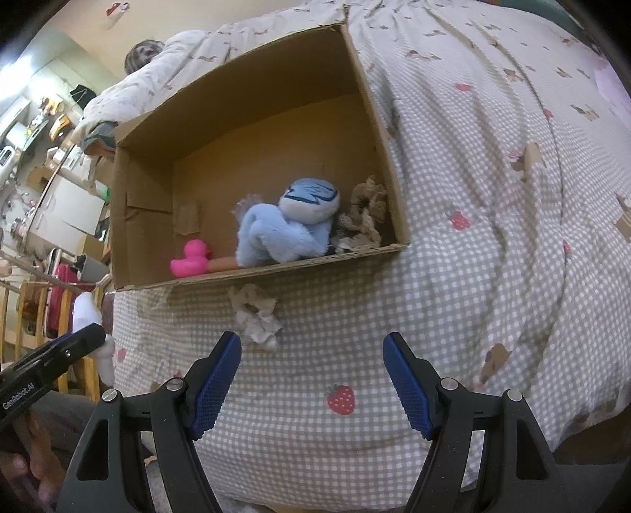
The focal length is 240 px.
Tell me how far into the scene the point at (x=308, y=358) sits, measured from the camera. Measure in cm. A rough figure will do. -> approximately 19cm
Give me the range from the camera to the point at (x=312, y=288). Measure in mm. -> approximately 198mm
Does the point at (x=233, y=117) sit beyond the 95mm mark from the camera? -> yes
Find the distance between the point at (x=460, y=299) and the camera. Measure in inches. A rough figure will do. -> approximately 6in
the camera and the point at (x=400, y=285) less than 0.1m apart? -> no
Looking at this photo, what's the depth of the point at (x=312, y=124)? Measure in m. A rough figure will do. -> approximately 0.23m
